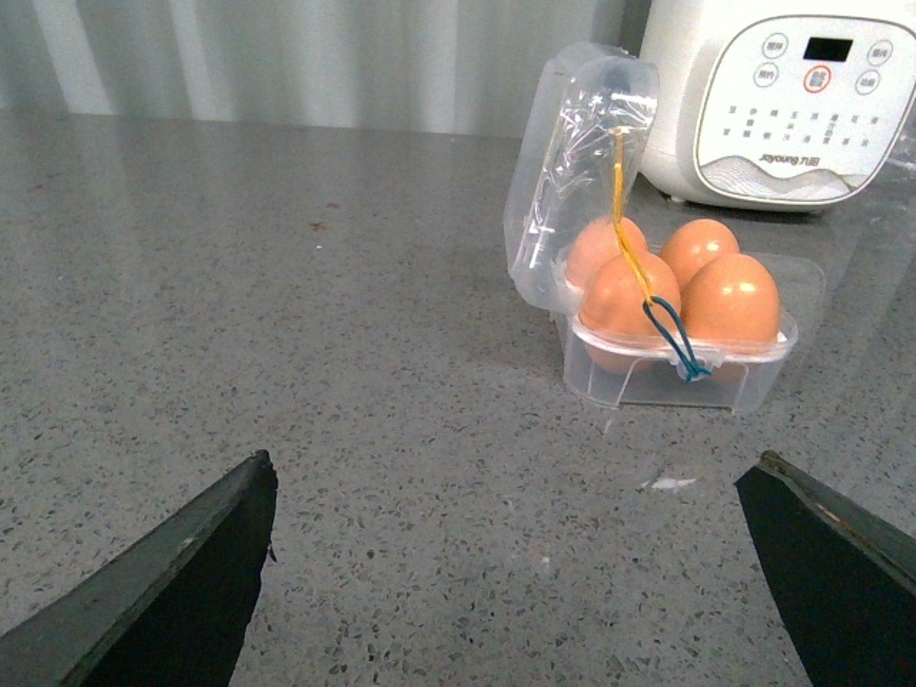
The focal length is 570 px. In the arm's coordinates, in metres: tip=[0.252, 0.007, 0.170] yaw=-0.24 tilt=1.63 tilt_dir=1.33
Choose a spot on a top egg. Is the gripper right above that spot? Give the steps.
Top egg: pixel (704, 239)
Going straight down, the gripper lands: below the picture
Error right in the picture ≈ 0.114 m
Error up in the picture ≈ 0.193 m
Picture right, in the arm's axes = (cos(yaw), sin(yaw)) = (cos(-0.24), sin(-0.24)) = (0.971, -0.238)
Picture up, in the arm's axes = (-sin(yaw), cos(yaw)) = (0.238, 0.971)
Move = error right * picture right + error up * picture up = 0.114 * (0.971, -0.238) + 0.193 * (0.238, 0.971) = (0.157, 0.160) m
Target = tip + move = (0.252, 0.007) + (0.157, 0.160) = (0.409, 0.167) m
Length of the move = sqrt(0.157^2 + 0.160^2) = 0.224 m
Lined up (within 0.02 m)? 0.224 >= 0.02, so no
